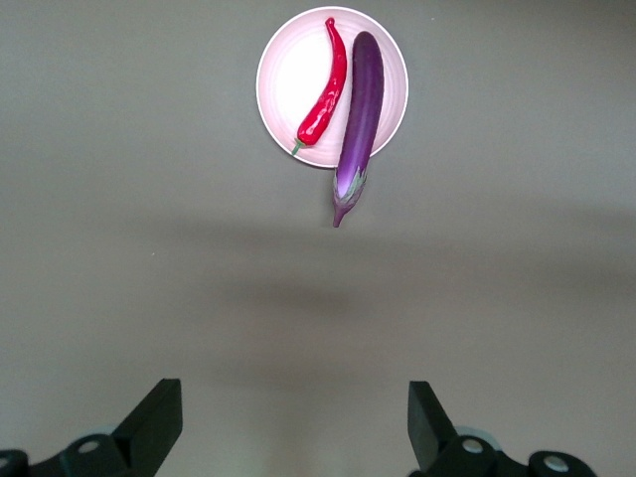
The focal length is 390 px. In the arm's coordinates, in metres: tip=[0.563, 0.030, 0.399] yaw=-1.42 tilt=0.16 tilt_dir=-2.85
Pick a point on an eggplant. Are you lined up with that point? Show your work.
Eggplant: pixel (368, 89)
Spot straight below the gripper: (307, 217)
Offset right in the image: about 0.080 m
Offset up in the image: about 0.165 m
Image right, in the arm's axes = (cos(yaw), sin(yaw)) = (cos(-1.42), sin(-1.42)) = (0.150, -0.989)
Image up, in the arm's axes = (-sin(yaw), cos(yaw)) = (0.989, 0.150)
Move = offset right * image right + offset up * image up = 0.080 * (0.150, -0.989) + 0.165 * (0.989, 0.150) = (0.175, -0.054) m
New position = tip + move = (0.563, 0.030) + (0.175, -0.054) = (0.738, -0.024) m
Length of the move = sqrt(0.175^2 + (-0.054)^2) = 0.183 m
Lined up (within 0.02 m)? 0.183 >= 0.02, so no
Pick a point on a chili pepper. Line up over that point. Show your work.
Chili pepper: pixel (314, 124)
Spot straight below the gripper: (307, 217)
Offset right in the image: about 0.013 m
Offset up in the image: about 0.126 m
Image right, in the arm's axes = (cos(yaw), sin(yaw)) = (cos(-1.42), sin(-1.42)) = (0.150, -0.989)
Image up, in the arm's axes = (-sin(yaw), cos(yaw)) = (0.989, 0.150)
Move = offset right * image right + offset up * image up = 0.013 * (0.150, -0.989) + 0.126 * (0.989, 0.150) = (0.127, 0.006) m
New position = tip + move = (0.563, 0.030) + (0.127, 0.006) = (0.690, 0.036) m
Length of the move = sqrt(0.127^2 + 0.006^2) = 0.127 m
Lined up before moving (within 0.02 m)? 0.127 >= 0.02, so no
